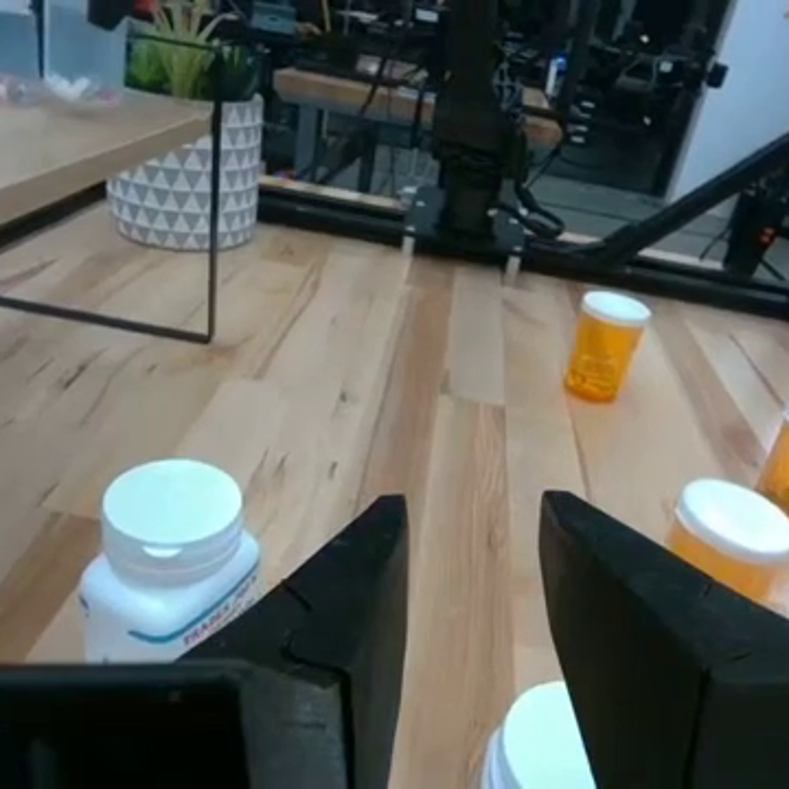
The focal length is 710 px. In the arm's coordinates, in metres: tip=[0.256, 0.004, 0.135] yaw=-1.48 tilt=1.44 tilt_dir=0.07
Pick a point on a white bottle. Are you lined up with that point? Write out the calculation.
White bottle: pixel (169, 579)
Going straight down, the gripper lands: below the picture
Offset right in the picture ≈ -0.063 m
Offset up in the picture ≈ 0.062 m
Picture right, in the arm's axes = (cos(yaw), sin(yaw)) = (cos(-1.48), sin(-1.48)) = (0.091, -0.996)
Picture up, in the arm's axes = (-sin(yaw), cos(yaw)) = (0.996, 0.091)
Move = offset right · picture right + offset up · picture up = -0.063 · (0.091, -0.996) + 0.062 · (0.996, 0.091) = (0.056, 0.068) m
Goal = tip + move = (0.256, 0.004) + (0.056, 0.068) = (0.312, 0.072) m
Length of the move = √(0.056² + 0.068²) = 0.088 m
Lined up (within 0.02 m)? 0.088 ≥ 0.02, so no
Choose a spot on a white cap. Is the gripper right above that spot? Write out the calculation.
White cap: pixel (724, 513)
Going straight down, the gripper lands: below the picture
Offset right in the picture ≈ 0.128 m
Offset up in the picture ≈ 0.136 m
Picture right, in the arm's axes = (cos(yaw), sin(yaw)) = (cos(-1.48), sin(-1.48)) = (0.091, -0.996)
Picture up, in the arm's axes = (-sin(yaw), cos(yaw)) = (0.996, 0.091)
Move = offset right · picture right + offset up · picture up = 0.128 · (0.091, -0.996) + 0.136 · (0.996, 0.091) = (0.147, -0.115) m
Goal = tip + move = (0.256, 0.004) + (0.147, -0.115) = (0.403, -0.111) m
Length of the move = √(0.147² + (-0.115)²) = 0.187 m
Lined up (within 0.02 m)? 0.187 ≥ 0.02, so no
